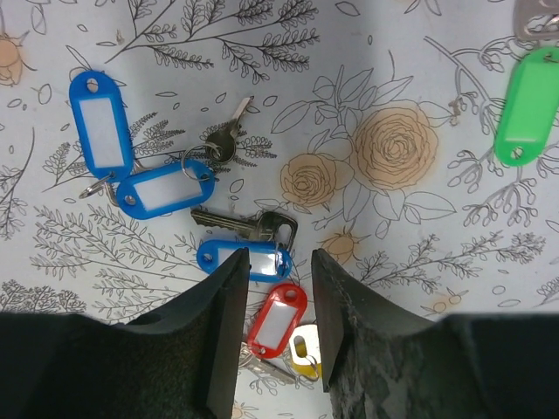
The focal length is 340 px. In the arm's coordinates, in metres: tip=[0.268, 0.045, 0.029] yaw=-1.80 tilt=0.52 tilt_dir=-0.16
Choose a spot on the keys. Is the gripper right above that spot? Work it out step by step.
Keys: pixel (166, 189)
Going straight down, the gripper lands at: (283, 234)
Gap right in the image: about -0.055 m
Gap up in the image: about 0.024 m
Image right, in the arm's axes = (cos(yaw), sin(yaw)) = (cos(-1.80), sin(-1.80)) = (-0.227, -0.974)
Image up, in the arm's axes = (-sin(yaw), cos(yaw)) = (0.974, -0.227)
Move = gap right * image right + gap up * image up = -0.055 * (-0.227, -0.974) + 0.024 * (0.974, -0.227) = (0.036, 0.048) m
Goal = tip + move = (0.268, 0.045) + (0.036, 0.048) = (0.304, 0.093) m
Distance to move = sqrt(0.036^2 + 0.048^2) = 0.060 m
Lined up (within 0.02 m)? 0.060 >= 0.02, so no
